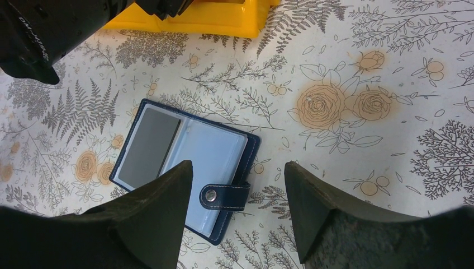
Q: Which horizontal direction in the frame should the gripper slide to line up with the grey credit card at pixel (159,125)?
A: left
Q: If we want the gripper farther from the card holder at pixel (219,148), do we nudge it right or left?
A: right
